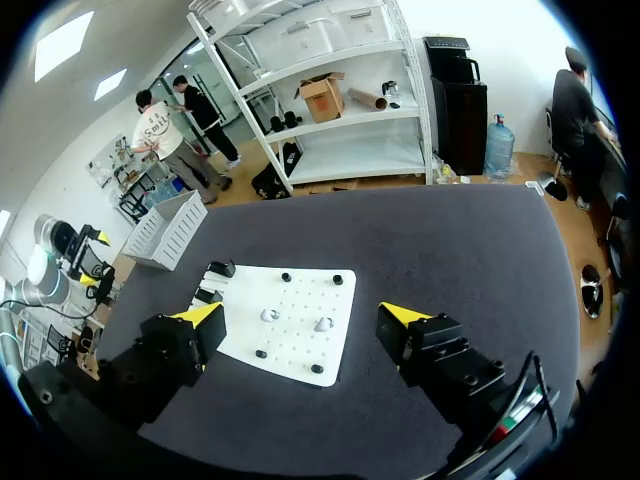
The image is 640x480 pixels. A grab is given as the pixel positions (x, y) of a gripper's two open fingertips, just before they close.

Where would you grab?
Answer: [[265, 327], [284, 311]]

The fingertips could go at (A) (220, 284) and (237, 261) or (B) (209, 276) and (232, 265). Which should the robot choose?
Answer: A

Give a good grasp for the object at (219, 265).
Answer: [[211, 272], [242, 270]]

